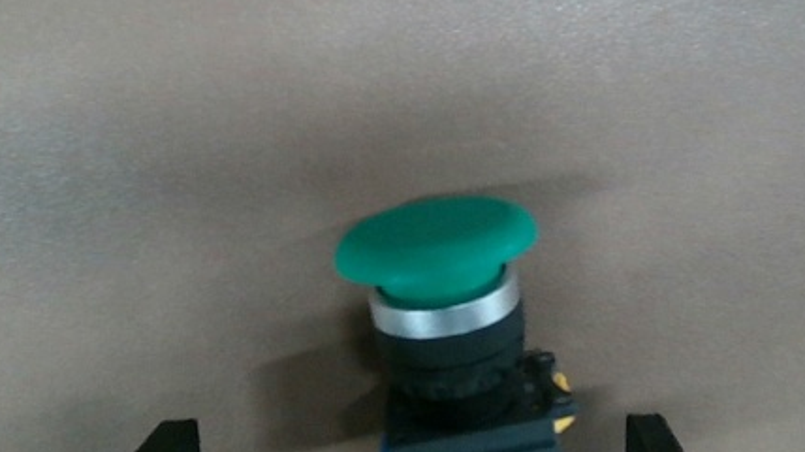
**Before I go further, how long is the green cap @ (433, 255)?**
Taking its longest dimension, the green cap @ (433, 255) measures about 37 mm.

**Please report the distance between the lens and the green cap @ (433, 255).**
The distance between the camera and the green cap @ (433, 255) comes out to 132 mm.

